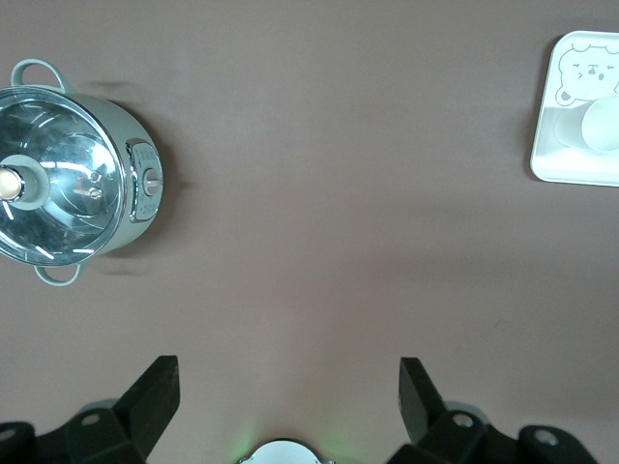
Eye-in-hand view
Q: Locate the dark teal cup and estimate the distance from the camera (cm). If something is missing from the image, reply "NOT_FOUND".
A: NOT_FOUND
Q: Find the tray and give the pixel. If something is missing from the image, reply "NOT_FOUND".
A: (570,164)
